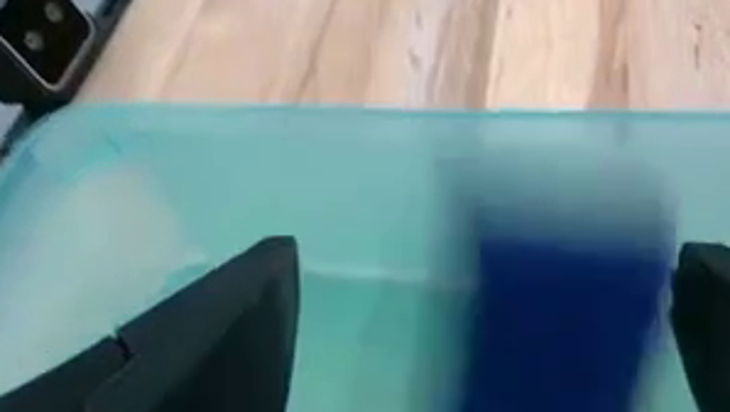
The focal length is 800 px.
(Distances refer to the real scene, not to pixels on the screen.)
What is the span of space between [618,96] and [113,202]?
6.29 inches

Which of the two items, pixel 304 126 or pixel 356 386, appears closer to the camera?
pixel 304 126

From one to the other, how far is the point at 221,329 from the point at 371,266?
16.2 cm

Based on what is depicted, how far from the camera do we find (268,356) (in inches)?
3.61

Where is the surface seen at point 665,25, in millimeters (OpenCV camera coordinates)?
(103, -61, 261)

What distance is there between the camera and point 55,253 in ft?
0.744

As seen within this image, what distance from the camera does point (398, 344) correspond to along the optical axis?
225 mm

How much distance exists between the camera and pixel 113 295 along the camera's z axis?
9.88 inches

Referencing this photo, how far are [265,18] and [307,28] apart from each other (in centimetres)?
2.4

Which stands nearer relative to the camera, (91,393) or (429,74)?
(91,393)

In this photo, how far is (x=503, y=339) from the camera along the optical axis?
8.42 inches

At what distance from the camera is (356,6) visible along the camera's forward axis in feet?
1.055

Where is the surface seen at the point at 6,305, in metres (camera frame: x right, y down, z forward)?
(-0.093, 0.025, 0.212)

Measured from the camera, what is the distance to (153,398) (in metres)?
0.065

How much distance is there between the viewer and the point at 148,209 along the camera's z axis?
9.66 inches

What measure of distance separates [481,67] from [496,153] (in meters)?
0.107

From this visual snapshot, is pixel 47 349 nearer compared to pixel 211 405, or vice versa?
pixel 211 405

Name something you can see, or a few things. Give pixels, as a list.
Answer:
- blue block [549,347]
